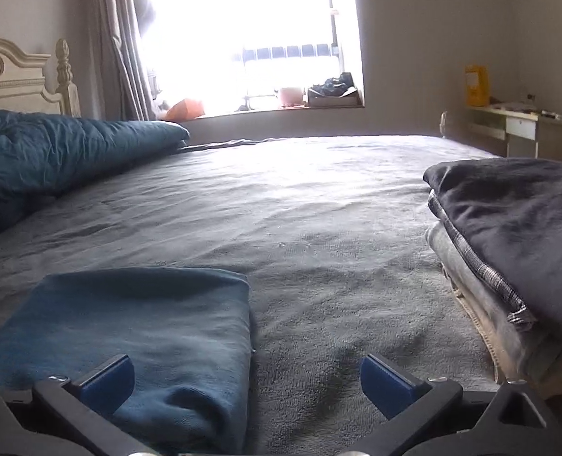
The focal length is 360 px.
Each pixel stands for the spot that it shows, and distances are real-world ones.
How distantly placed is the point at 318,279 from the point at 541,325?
244mm

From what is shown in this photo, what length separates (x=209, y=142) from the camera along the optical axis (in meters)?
2.39

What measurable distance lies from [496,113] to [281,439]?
2.14m

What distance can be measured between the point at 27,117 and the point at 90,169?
33.0 centimetres

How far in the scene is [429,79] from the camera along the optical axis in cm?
208.5

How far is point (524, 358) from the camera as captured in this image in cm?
17.2

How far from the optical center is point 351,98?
233.4cm

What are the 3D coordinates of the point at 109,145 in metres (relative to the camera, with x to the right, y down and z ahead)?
(-0.596, -0.307, 1.155)

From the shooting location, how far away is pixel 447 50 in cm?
199.8

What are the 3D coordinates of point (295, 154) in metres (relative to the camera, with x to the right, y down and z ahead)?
(0.048, -0.241, 1.173)

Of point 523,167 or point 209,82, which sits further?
point 209,82

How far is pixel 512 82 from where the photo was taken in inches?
76.99

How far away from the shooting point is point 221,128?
2.36m

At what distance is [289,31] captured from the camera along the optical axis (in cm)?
272.6

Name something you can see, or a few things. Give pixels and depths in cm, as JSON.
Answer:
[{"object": "teal cloth", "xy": [136, 327], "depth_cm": 26.2}]

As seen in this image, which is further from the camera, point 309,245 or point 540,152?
point 540,152

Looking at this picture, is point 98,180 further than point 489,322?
Yes

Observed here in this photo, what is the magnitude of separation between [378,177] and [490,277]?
613mm
